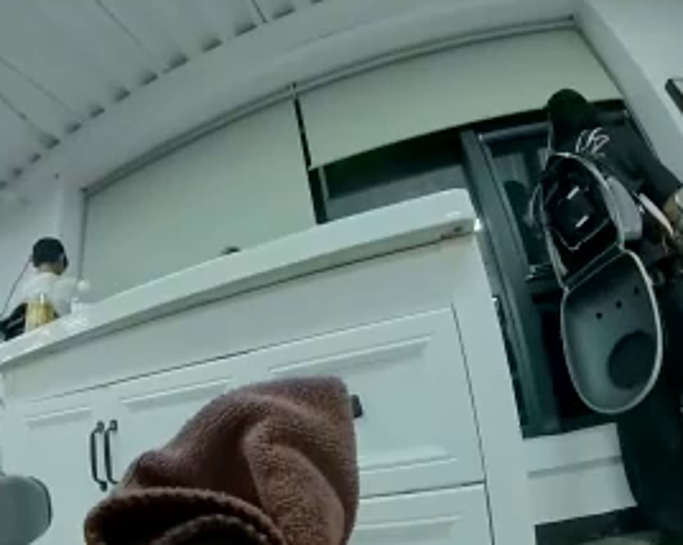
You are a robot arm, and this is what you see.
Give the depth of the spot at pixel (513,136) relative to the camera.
Close to 203.5 cm.
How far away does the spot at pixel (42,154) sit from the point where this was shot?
280.7 cm from the camera.
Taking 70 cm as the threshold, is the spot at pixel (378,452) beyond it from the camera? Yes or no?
no
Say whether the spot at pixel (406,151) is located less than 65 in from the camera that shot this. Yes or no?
no
